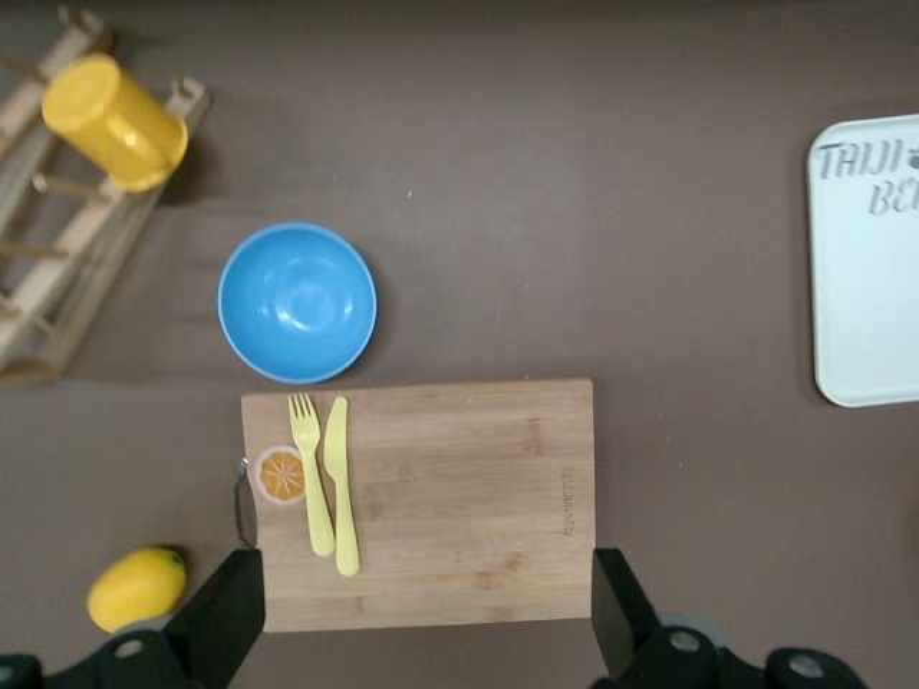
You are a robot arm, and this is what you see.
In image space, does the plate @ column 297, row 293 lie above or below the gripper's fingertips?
Above
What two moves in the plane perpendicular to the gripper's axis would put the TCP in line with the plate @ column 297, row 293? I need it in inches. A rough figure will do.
6 left / 3 up
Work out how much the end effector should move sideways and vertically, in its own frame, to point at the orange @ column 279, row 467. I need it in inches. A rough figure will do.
6 left / 3 down
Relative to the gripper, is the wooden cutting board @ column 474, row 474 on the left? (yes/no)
No
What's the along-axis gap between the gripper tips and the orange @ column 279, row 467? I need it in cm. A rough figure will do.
35
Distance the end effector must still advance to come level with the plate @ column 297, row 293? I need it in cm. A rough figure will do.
35
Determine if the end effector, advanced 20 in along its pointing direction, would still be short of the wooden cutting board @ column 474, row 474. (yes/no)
No
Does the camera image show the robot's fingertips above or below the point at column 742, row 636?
Above
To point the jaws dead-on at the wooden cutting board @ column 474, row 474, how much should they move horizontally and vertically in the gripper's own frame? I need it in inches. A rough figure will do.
1 right / 3 down
